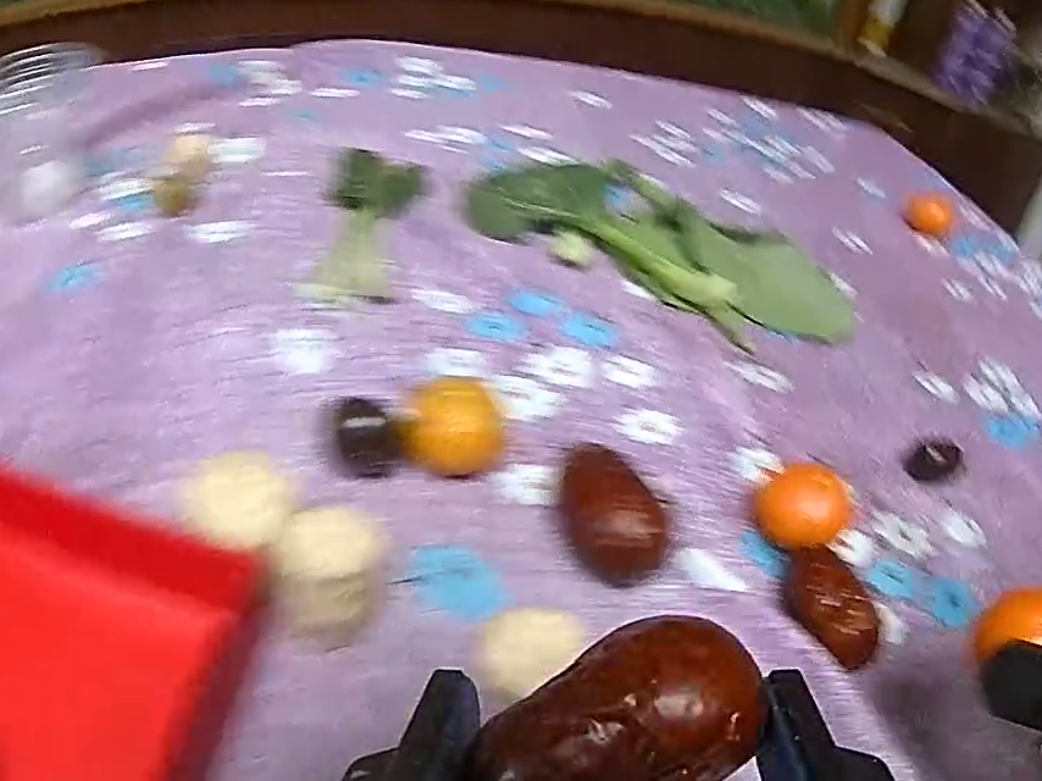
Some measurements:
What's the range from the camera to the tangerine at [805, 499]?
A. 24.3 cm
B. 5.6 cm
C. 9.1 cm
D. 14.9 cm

A

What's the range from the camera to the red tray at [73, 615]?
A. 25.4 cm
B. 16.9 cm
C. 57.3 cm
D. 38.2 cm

B

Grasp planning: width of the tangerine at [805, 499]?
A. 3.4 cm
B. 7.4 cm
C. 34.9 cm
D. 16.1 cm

A

